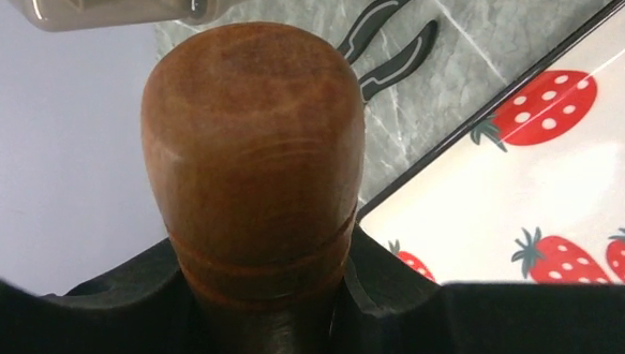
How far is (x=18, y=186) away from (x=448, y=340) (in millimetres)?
683

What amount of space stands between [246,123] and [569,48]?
0.824 feet

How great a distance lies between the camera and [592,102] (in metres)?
0.259

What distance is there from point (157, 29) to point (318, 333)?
582 millimetres

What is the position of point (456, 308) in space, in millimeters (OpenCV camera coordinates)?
(10, 9, 33)

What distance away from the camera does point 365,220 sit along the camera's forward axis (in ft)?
1.402

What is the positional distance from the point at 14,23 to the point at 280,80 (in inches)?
21.08

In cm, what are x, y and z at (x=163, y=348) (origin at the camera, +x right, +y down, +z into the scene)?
(-2.0, 2.3, 6.3)

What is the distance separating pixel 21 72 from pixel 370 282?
555 millimetres

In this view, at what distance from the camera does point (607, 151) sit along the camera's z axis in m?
0.265

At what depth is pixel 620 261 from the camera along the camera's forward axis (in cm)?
28.7

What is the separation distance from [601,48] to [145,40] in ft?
1.703

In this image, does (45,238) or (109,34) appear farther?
(45,238)

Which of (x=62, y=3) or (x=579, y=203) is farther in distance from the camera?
(x=579, y=203)

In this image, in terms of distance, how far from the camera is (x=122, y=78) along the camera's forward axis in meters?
0.602

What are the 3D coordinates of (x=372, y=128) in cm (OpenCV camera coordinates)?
(5.0, -4.1, 38.9)

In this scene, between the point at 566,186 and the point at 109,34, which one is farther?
the point at 109,34

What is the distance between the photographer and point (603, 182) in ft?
0.900

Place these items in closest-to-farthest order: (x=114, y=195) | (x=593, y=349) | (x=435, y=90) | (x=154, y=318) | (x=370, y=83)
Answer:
(x=593, y=349)
(x=154, y=318)
(x=435, y=90)
(x=370, y=83)
(x=114, y=195)

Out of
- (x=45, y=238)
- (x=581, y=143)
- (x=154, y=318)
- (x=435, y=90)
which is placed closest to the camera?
(x=154, y=318)

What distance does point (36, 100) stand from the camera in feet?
1.753

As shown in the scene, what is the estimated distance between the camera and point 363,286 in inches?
3.07

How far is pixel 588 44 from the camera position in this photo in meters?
0.245
